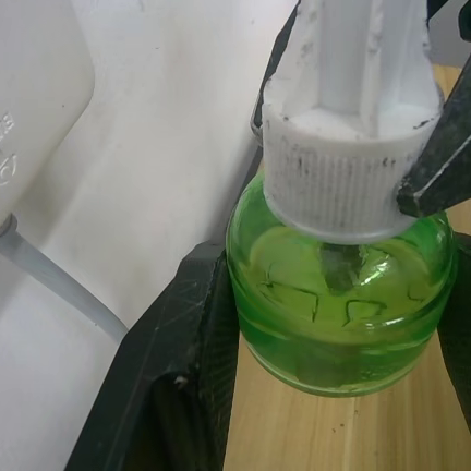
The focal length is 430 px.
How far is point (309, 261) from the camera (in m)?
0.07
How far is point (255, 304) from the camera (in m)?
0.07
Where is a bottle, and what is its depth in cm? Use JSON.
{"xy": [339, 318], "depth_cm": 6.9}
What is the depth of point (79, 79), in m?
0.12
